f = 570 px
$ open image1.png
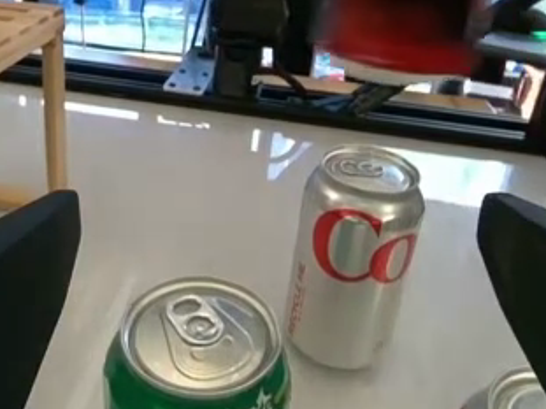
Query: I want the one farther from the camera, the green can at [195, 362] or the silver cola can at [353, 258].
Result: The silver cola can is further.
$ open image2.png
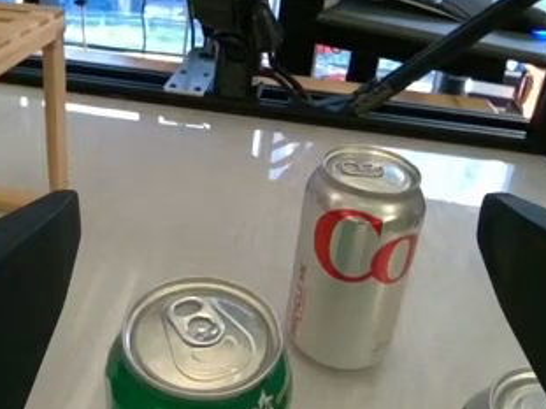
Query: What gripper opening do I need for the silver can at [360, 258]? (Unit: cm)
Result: Somewhere near 6.2 centimeters.
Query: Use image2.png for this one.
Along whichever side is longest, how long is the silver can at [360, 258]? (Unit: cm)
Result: Roughly 13.2 centimeters at its longest.
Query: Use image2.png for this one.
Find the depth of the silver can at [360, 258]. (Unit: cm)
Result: I'd estimate 29.7 centimeters.
